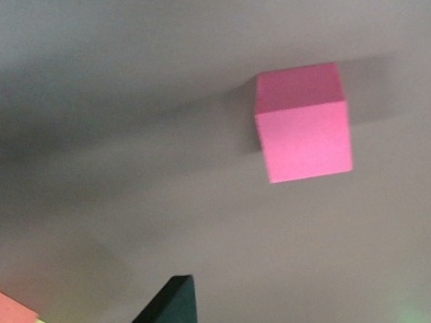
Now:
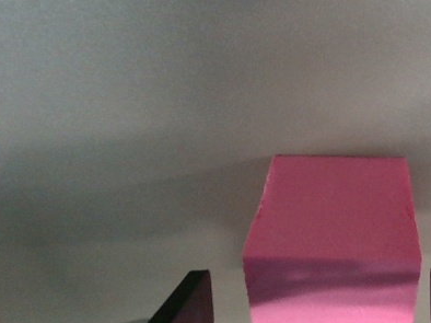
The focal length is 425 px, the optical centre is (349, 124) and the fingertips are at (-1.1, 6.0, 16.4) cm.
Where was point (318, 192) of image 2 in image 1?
[288, 84]
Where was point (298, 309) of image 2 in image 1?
[288, 141]
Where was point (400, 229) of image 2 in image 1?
[335, 90]
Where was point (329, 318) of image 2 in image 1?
[306, 144]
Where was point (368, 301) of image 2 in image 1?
[324, 130]
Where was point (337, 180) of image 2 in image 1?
[297, 78]
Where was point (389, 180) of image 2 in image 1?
[326, 73]
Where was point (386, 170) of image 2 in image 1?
[324, 69]
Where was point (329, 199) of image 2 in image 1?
[295, 86]
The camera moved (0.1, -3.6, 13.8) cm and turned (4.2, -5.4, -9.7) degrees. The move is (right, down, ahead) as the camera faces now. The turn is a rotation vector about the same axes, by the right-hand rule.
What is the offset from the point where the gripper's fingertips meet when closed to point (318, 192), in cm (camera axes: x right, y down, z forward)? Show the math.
Match in image 1: (288, 84)
Lens distortion: small
Without the rotation = (288, 84) rotated by (-4.2, 5.4, 9.7) degrees = (333, 109)
Disparity in y = 109 - 192 = -83 px
Pixels from centre = 109 - 124 = -15 px
Depth = (focal length × move down - pixels from centre × move ahead) / disparity = (425 × (-3.6) - (-15) × 13.8) / (-83) = (-1530 - (-207)) / (-83) = -1323 / (-83) = 15.9 cm
Right of the camera = (x - centre x) × depth / focal length = (318 - 349) × 15.9 / 425 = -1.2 cm
Down from the camera = (y - centre y) × depth / focal length = (192 - 124) × 15.9 / 425 = 2.5 cm
From the fingertips = (right, down, depth) - fingertips = (-1.2, 2.5, 15.9) - (-1.1, 6.0, 16.4) = (-0.1, -3.5, -0.5) cm
Is that point where the fingertips would close? no
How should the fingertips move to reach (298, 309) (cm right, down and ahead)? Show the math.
Match in image 1: (288, 141)
Lens distortion: small
Without the rotation = (288, 141) rotated by (-4.2, 5.4, 9.7) degrees = (323, 165)
Disparity in y = 165 - 309 = -144 px
Pixels from centre = 165 - 124 = 41 px
Depth = (focal length × move down - pixels from centre × move ahead) / disparity = (425 × (-3.6) - 41 × 13.8) / (-144) = (-1530 - 565.8) / (-144) = -2095.8 / (-144) = 14.6 cm
Right of the camera = (x - centre x) × depth / focal length = (298 - 349) × 14.6 / 425 = -1.8 cm
Down from the camera = (y - centre y) × depth / focal length = (309 - 124) × 14.6 / 425 = 6.4 cm
From the fingertips = (right, down, depth) - fingertips = (-1.8, 6.4, 14.6) - (-1.1, 6.0, 16.4) = (-0.7, 0.4, -1.8) cm
Is that point where the fingertips would close? yes
